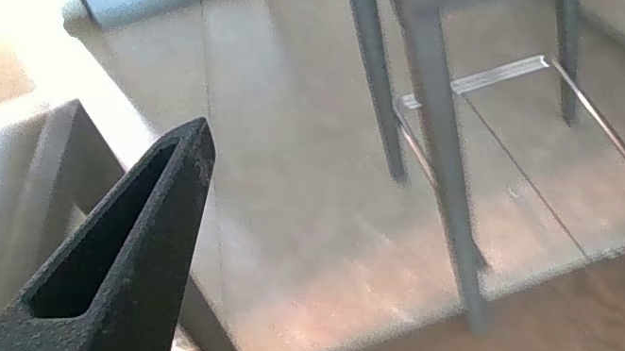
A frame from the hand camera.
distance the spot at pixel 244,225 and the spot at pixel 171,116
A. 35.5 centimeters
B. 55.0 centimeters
B
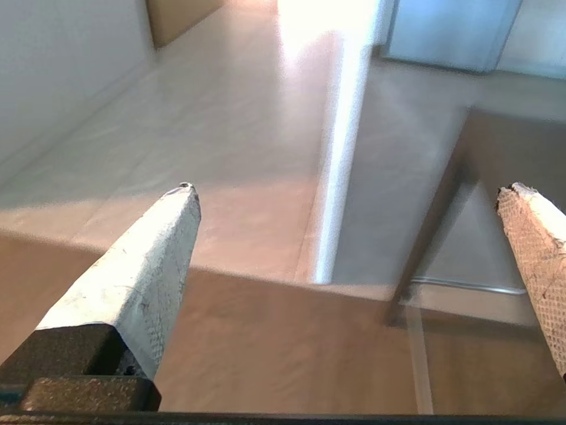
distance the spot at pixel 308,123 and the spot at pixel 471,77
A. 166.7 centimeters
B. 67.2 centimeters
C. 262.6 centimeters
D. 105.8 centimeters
D
